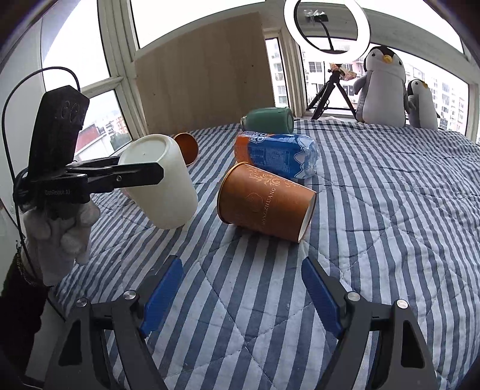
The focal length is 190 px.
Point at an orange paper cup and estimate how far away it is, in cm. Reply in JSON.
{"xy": [255, 199], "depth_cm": 16.7}
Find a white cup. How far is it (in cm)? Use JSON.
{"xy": [169, 203], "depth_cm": 17.7}
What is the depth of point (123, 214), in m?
0.295
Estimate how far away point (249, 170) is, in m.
0.185
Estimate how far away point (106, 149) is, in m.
0.679
